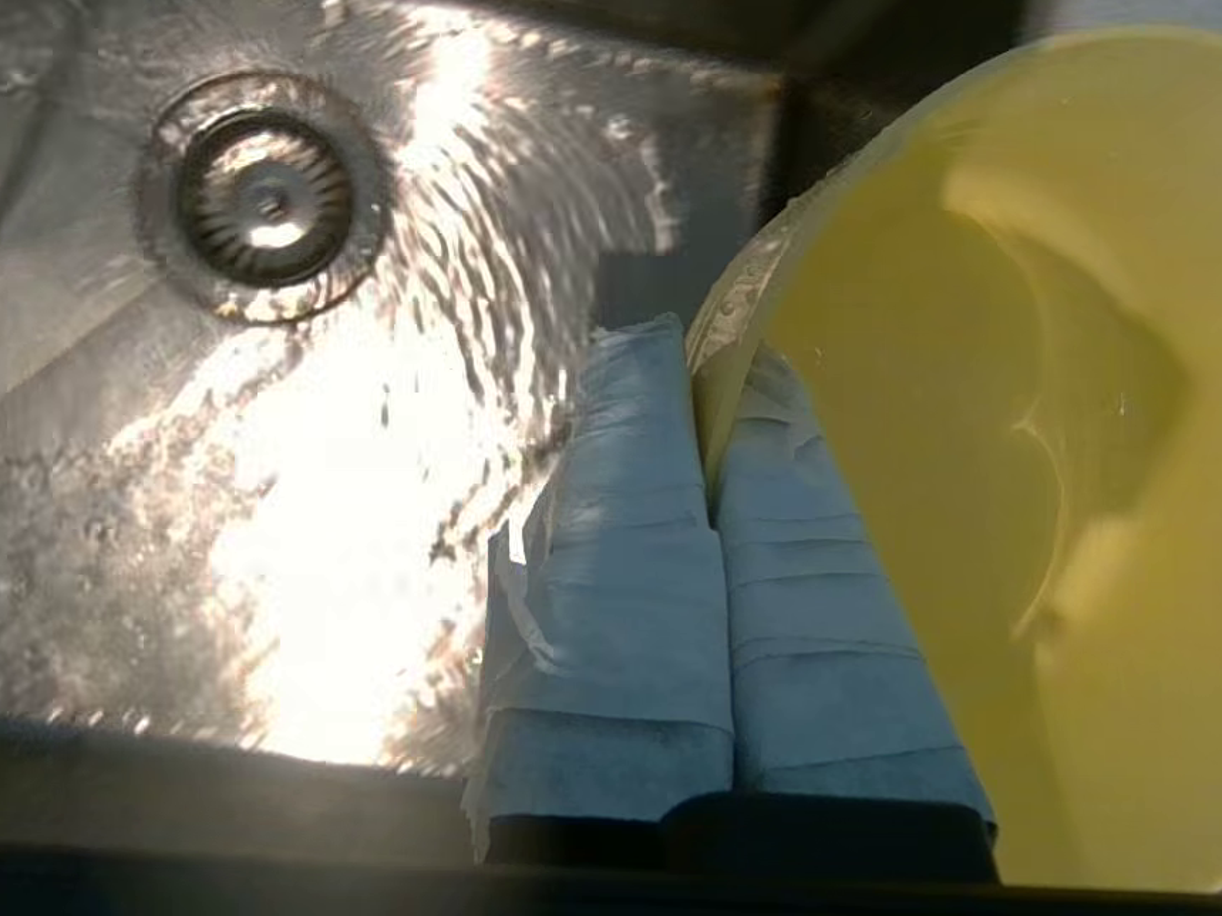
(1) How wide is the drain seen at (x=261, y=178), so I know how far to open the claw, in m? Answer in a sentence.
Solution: The true width of the drain seen at (x=261, y=178) is 0.119 meters.
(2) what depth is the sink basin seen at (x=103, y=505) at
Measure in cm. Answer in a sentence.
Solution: Relative to the camera, the sink basin seen at (x=103, y=505) sits at a depth of 45.0 centimeters.
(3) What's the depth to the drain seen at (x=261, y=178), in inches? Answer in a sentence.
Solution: The estimated depth of the drain seen at (x=261, y=178) from the camera is 17.9 inches.
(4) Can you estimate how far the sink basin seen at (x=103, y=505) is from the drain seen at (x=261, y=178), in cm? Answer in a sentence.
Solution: The direct distance between the drain seen at (x=261, y=178) and the sink basin seen at (x=103, y=505) works out to 17.9 centimeters.
